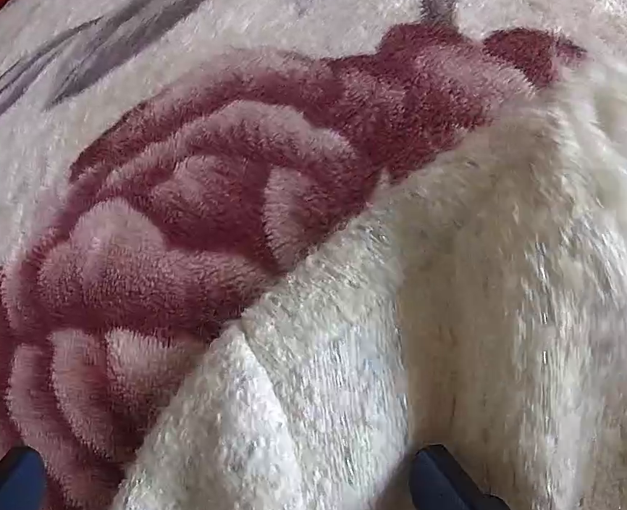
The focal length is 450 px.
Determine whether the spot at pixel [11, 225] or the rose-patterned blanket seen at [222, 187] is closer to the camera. rose-patterned blanket seen at [222, 187]
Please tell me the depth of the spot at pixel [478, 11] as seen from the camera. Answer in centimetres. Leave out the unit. 18.2
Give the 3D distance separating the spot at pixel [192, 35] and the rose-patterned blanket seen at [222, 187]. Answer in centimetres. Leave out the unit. 12.2
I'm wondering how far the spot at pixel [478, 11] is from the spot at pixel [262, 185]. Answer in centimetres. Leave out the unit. 13.7
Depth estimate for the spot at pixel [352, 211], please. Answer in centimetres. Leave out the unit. 16.1
